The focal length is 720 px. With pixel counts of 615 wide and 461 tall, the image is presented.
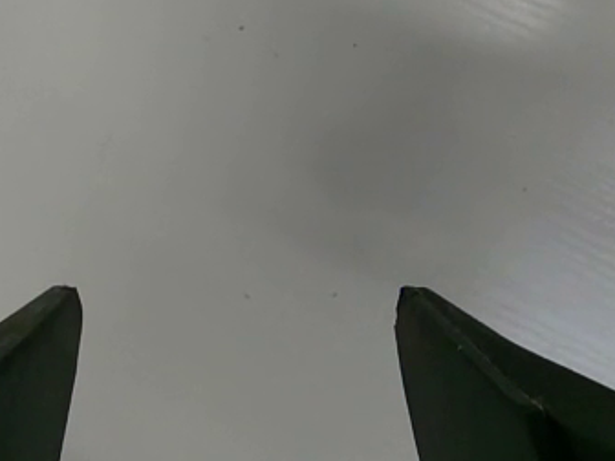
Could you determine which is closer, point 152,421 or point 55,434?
point 55,434

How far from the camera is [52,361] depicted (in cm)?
12.6

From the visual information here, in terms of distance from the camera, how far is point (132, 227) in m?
0.33

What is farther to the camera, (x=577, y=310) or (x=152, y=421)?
(x=152, y=421)

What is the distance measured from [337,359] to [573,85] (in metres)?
0.15

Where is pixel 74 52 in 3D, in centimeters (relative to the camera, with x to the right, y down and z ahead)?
(-10.5, -8.0, 31.4)

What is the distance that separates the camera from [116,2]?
29.9cm

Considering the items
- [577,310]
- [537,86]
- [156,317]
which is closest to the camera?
[537,86]

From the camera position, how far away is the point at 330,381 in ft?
1.06

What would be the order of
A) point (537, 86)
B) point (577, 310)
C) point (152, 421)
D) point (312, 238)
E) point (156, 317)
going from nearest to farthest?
point (537, 86) → point (577, 310) → point (312, 238) → point (156, 317) → point (152, 421)

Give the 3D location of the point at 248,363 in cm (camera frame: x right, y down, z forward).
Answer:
(-2.8, 6.1, 33.5)

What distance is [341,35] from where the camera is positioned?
0.896ft

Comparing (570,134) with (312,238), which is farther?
(312,238)

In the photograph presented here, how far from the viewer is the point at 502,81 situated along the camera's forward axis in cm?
26.0

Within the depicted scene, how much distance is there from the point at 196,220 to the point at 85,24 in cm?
10.0

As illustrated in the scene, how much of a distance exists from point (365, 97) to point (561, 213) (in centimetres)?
8.3

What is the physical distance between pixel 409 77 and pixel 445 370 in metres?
0.17

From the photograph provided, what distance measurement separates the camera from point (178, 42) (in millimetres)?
296

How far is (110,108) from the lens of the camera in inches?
12.50

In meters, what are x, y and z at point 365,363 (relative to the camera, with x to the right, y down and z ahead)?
(0.024, 0.057, 0.315)

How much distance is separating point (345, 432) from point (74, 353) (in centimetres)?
21.0

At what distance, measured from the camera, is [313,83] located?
0.28m

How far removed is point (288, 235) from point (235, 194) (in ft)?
0.09
